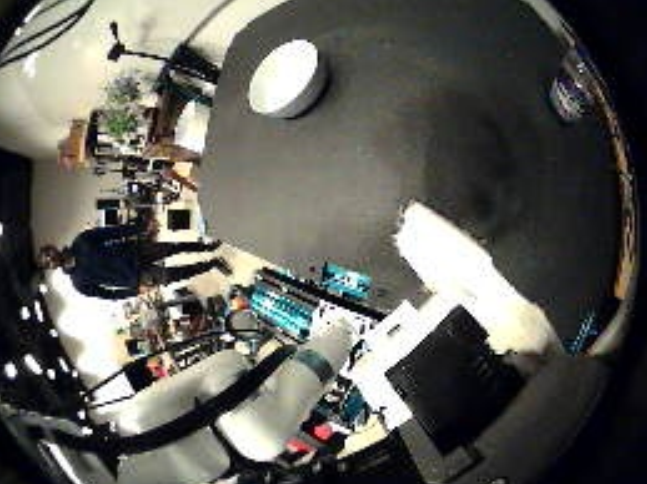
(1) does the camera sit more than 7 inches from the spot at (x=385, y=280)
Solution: Yes.
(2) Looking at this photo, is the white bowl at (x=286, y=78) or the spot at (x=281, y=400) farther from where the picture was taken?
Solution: The white bowl at (x=286, y=78).
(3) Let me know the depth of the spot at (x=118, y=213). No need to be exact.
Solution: Approximately 116 inches.
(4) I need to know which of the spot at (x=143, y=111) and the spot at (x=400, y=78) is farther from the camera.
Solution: The spot at (x=143, y=111).
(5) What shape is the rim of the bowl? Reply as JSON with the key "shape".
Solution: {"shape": "round"}
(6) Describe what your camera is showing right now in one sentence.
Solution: A fisheye view shows a dark grey tabletop with a white bowl on it, a pale robot arm and equipment nearby, and a person standing in a cluttered room in the background.
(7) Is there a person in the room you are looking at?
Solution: Yes, there is.
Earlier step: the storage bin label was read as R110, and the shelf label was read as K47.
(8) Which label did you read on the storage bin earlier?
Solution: R110
